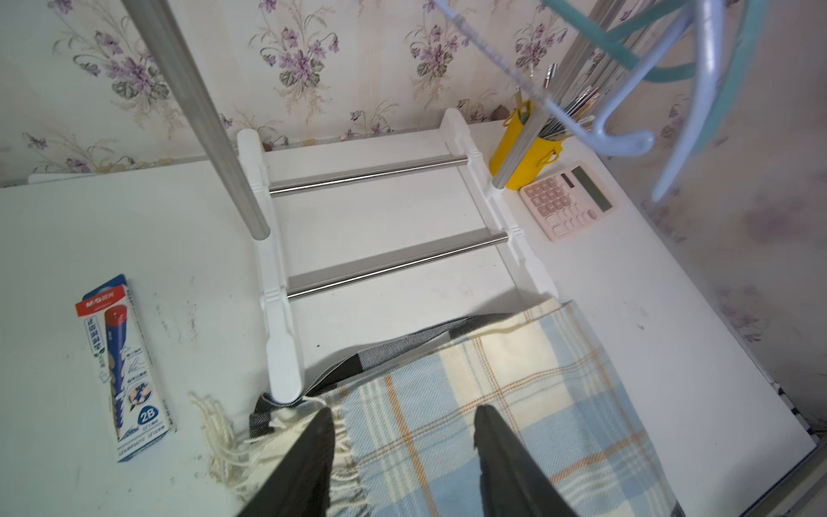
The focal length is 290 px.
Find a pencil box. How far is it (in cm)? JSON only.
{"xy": [142, 421], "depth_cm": 30.3}
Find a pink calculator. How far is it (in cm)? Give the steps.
Location: (567, 200)
Edges: (553, 172), (582, 228)
Apparent size = sqrt((582 - 553)**2 + (228 - 172)**2) = 63 px
Physical size ~ 11.5 cm
Distance from the camera = focal length * physical size / apparent size = 290 * 11.5 / 63 = 52.9 cm
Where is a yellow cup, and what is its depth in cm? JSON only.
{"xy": [544, 151], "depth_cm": 47.8}
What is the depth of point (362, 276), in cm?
39.7
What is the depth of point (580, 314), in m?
0.408
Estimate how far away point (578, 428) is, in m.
0.364
